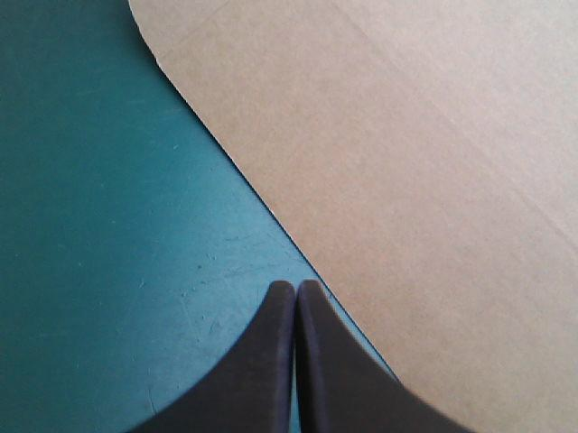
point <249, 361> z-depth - 8.0 centimeters
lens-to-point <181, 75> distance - 27.5 centimeters
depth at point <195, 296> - 22.0 centimeters
